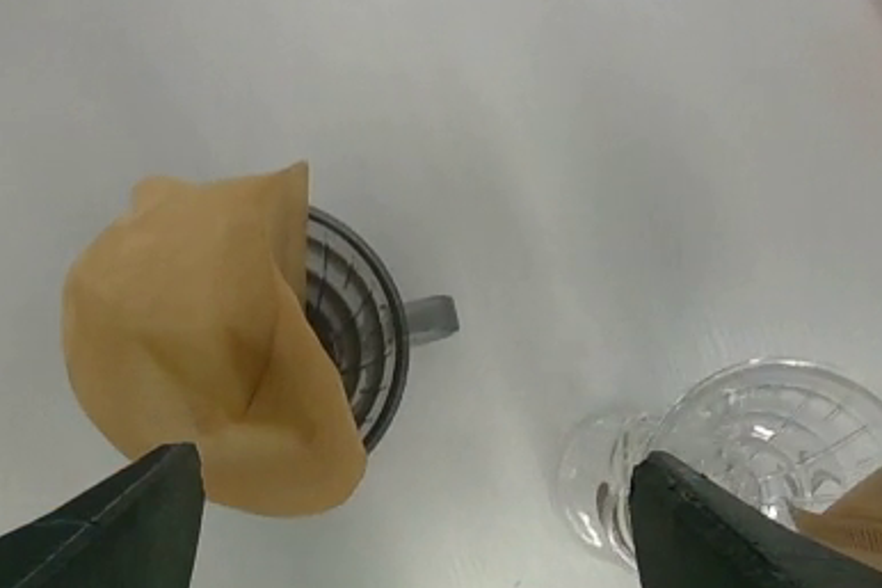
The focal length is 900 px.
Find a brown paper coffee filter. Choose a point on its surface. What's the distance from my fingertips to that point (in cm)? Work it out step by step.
Where the fingertips would meet: at (410, 476), depth ~ 14.9 cm
Brown paper coffee filter: at (193, 346), depth ~ 32.1 cm
Ahead = object depth - fingertip depth = 32.1 - 14.9 = 17.2 cm
Right of the fingertips ~ -7.7 cm
Down from the fingertips ~ -2.4 cm
Distance = sqrt(ahead**2 + right**2 + down**2) = sqrt(17.2**2 + (-7.7)**2 + (-2.4)**2) = 19.0 cm
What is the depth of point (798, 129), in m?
0.527
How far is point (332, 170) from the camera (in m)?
0.523
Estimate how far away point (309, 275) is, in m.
0.336
